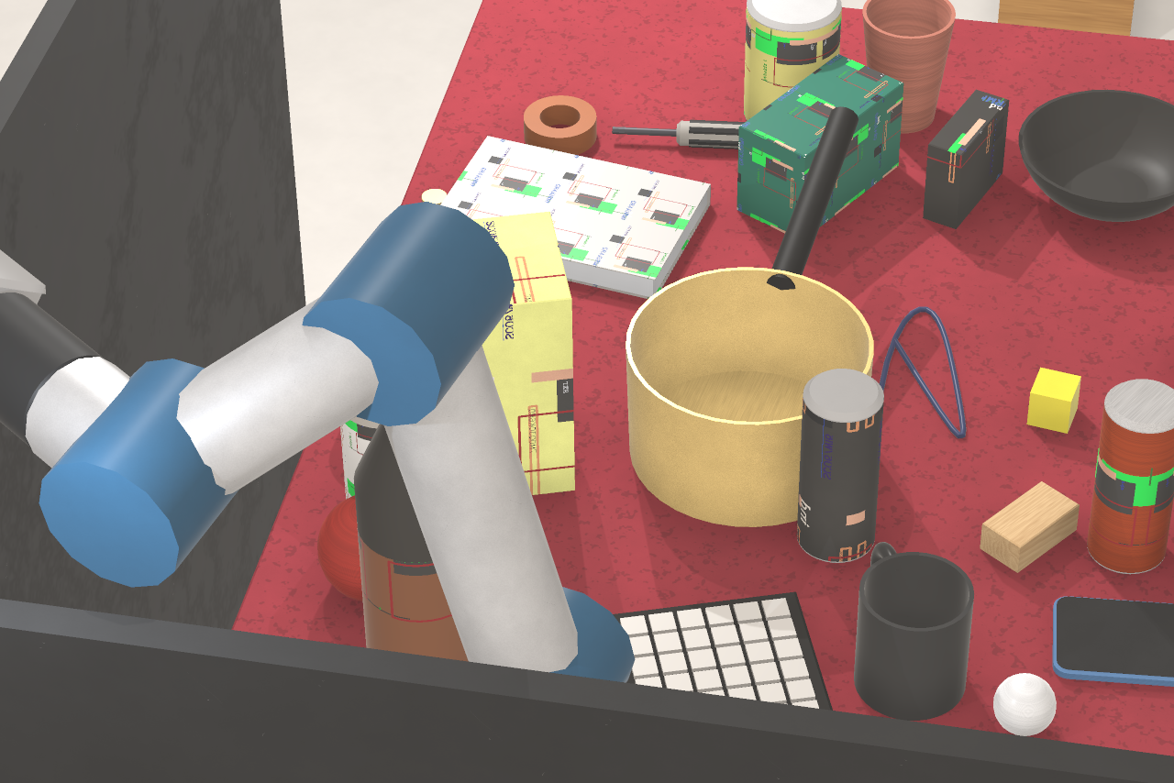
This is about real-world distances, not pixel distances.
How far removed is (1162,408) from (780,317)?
1.037 feet

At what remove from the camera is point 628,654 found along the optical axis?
1.897 metres

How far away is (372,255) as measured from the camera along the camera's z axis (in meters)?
1.720

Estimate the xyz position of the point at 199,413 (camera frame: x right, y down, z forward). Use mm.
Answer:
(-204, 11, 1699)

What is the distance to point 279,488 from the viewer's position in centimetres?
302.2

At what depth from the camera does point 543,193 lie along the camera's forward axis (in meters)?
2.468

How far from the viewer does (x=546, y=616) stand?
6.001 ft

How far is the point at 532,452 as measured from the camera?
2.210 m

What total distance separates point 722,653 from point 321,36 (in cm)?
205.3

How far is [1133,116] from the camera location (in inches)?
99.24

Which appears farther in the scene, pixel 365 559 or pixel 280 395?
pixel 365 559

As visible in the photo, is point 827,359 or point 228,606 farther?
point 228,606

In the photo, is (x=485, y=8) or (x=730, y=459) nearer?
(x=730, y=459)

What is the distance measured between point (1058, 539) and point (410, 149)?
1.759 m

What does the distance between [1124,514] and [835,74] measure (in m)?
0.504

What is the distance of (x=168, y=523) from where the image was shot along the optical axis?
65.80 inches

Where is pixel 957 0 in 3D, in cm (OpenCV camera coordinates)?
(46.5, -49.2, 405.4)

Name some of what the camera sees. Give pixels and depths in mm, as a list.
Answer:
- coin [434, 196]: 2497 mm
- bowl [1102, 153]: 2522 mm
